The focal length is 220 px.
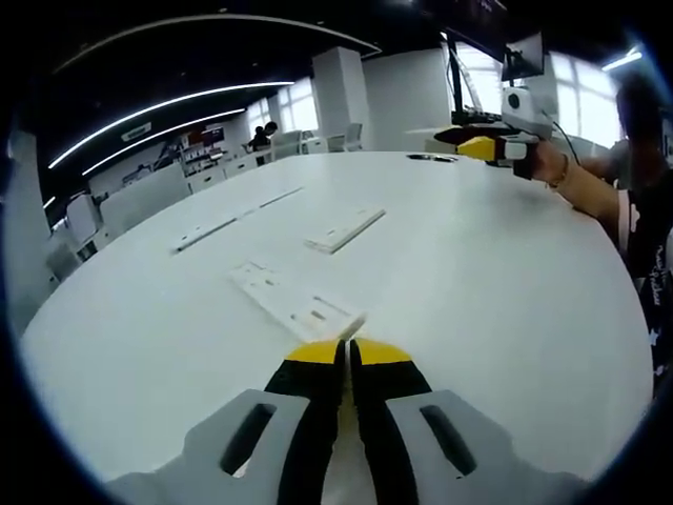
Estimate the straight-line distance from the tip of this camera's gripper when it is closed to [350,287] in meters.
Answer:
0.05

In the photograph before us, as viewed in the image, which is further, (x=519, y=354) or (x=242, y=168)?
(x=242, y=168)

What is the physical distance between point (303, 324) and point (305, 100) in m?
5.97

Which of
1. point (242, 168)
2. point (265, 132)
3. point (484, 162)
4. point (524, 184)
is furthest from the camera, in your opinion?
point (265, 132)

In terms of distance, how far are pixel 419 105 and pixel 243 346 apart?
478.8 cm

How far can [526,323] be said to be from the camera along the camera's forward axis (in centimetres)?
10.7

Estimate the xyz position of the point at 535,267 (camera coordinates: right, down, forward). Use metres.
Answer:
(0.174, 0.019, 0.147)

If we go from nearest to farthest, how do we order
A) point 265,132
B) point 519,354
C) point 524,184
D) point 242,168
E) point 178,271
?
point 519,354 < point 178,271 < point 524,184 < point 242,168 < point 265,132

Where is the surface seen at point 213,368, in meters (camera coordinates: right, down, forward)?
(-0.090, 0.083, 0.117)

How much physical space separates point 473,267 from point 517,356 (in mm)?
91

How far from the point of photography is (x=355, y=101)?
360.8 centimetres

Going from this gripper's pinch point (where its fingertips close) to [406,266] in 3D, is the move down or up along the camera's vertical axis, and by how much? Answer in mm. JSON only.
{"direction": "up", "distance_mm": 34}

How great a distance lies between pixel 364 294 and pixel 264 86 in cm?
637.6

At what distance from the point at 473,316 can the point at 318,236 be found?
0.591ft

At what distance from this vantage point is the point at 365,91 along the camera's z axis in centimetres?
368.9

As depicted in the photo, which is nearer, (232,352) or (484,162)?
(232,352)

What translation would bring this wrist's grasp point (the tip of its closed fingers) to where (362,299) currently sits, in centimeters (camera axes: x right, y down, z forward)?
(1.5, -1.2, 3.8)

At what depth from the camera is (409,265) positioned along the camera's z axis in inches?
7.32

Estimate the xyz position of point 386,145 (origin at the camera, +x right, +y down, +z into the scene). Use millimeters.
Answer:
(897, -2188, 4418)

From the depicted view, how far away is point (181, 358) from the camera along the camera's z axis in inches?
4.81

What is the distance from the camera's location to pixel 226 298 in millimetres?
181

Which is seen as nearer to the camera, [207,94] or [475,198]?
[475,198]

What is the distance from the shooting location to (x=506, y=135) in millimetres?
225

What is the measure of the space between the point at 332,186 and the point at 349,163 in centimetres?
25.7

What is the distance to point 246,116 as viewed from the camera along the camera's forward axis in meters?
5.66

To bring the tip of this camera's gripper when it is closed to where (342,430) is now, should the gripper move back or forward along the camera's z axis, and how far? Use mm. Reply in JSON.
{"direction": "back", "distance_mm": 43}

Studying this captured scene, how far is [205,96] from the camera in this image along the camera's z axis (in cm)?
345.8
